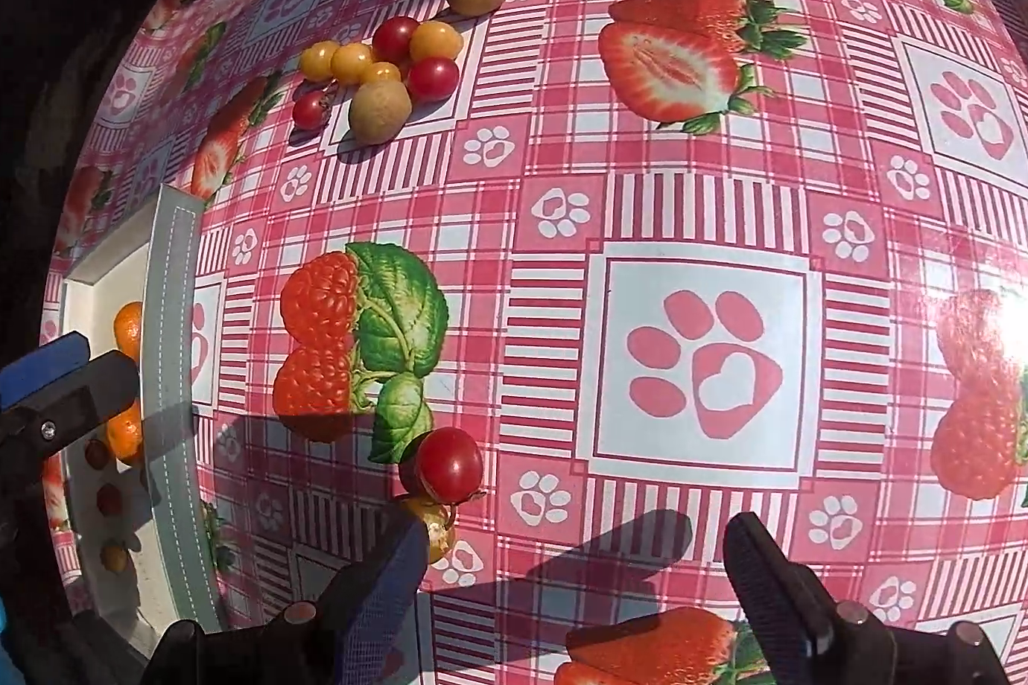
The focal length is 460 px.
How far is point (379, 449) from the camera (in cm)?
15.8
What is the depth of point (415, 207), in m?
0.15
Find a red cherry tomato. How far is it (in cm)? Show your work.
Position in the image: (446, 457)
Edges: (449, 427), (449, 504)
Span in pixels = 504 − 427 = 77 px
Actual span ≈ 2.4 cm
Depth = focal length × actual span ÷ span in pixels = 460 × 2.4 ÷ 77 = 14.3 cm
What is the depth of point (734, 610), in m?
0.13
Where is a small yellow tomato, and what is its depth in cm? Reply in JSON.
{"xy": [434, 37], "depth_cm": 13.4}
